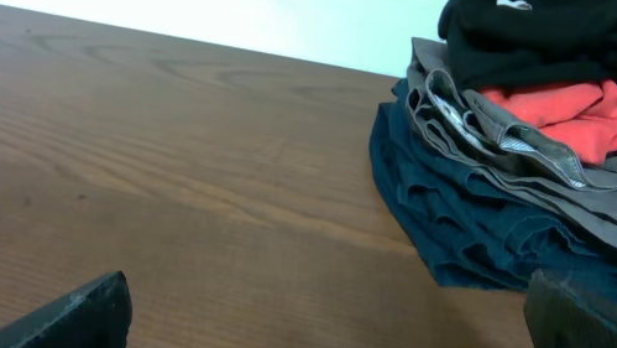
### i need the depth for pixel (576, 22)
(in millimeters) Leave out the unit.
274

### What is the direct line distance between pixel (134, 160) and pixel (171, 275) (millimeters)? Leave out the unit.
145

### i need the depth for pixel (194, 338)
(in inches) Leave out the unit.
9.8

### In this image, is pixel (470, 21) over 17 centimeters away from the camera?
yes

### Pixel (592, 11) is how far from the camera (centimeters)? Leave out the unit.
27.3

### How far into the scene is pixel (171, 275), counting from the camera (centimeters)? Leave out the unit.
28.2

